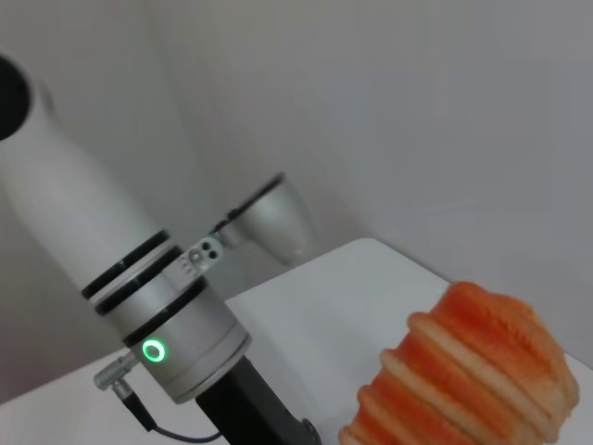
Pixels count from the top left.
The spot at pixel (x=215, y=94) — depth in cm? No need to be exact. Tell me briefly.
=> Somewhere near 102 cm.
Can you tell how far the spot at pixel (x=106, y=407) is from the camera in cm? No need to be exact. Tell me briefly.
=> About 61 cm from the camera.
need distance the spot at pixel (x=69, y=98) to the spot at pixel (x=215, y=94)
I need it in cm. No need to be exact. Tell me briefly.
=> It comes to 27 cm.
